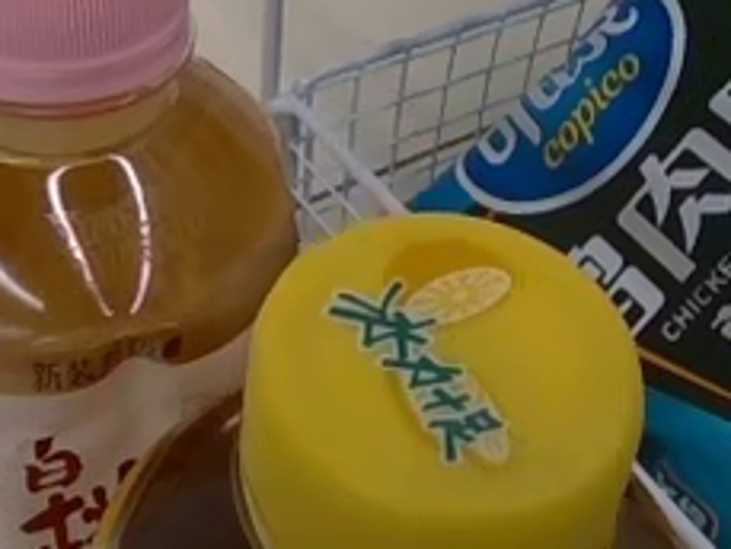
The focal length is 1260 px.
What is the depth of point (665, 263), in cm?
20.8
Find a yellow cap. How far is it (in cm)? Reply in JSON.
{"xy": [445, 375], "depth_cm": 9.2}
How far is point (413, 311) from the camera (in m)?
0.096
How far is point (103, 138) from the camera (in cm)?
14.5
